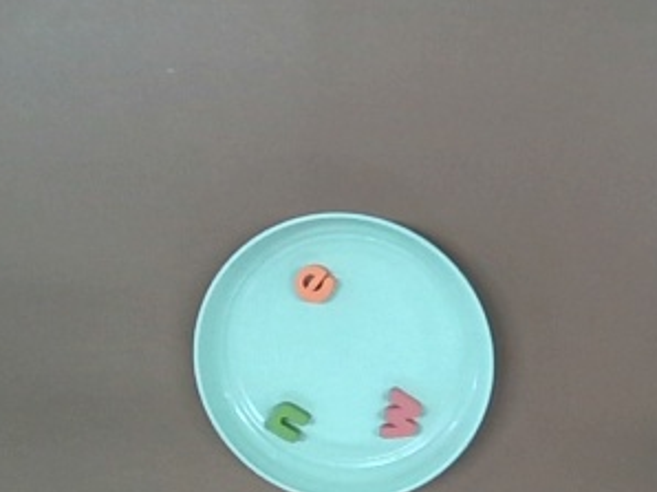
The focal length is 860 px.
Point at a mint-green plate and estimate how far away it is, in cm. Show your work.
Location: (402, 325)
Edge pixels: (195, 358), (492, 358)
Apparent span = 492 - 195 = 297 px
Real span: about 19.8 cm
Distance from the camera = focal length * real span / apparent span = 860 * 19.8 / 297 = 57.3 cm
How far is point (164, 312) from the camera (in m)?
0.590
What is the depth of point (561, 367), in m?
0.573
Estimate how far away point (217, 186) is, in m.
0.569
